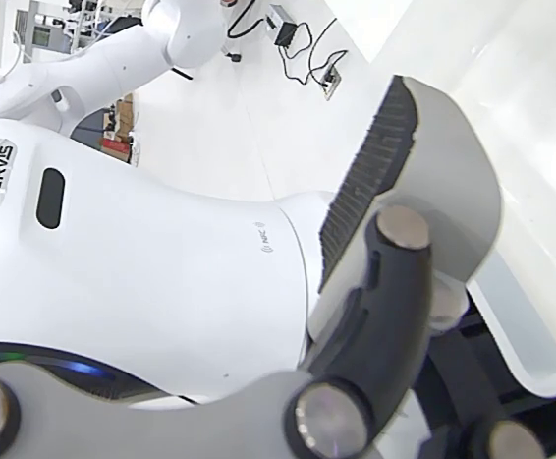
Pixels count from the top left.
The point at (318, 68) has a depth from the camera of 211 centimetres.
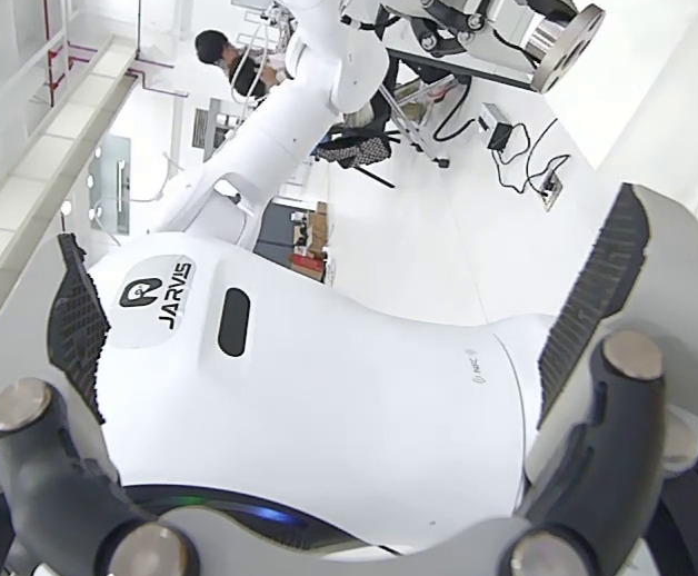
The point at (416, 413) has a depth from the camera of 46 centimetres.
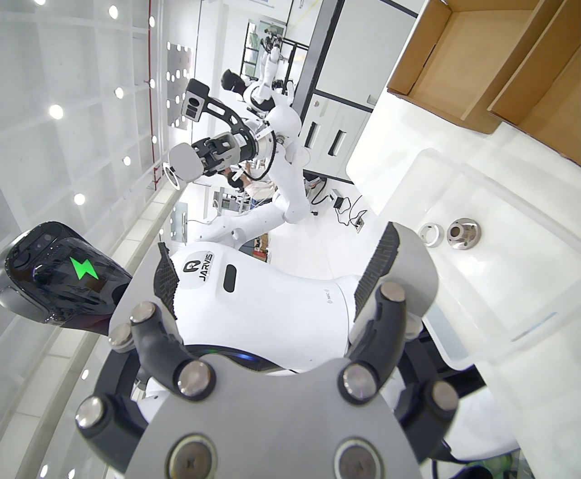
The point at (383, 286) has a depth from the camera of 7 centimetres.
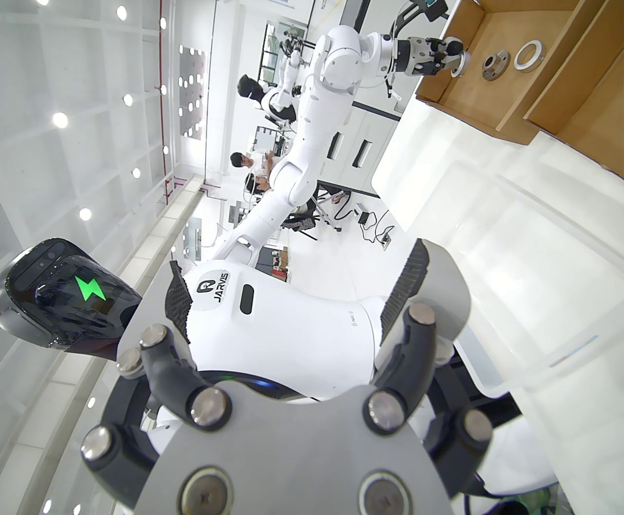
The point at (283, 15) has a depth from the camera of 408 centimetres.
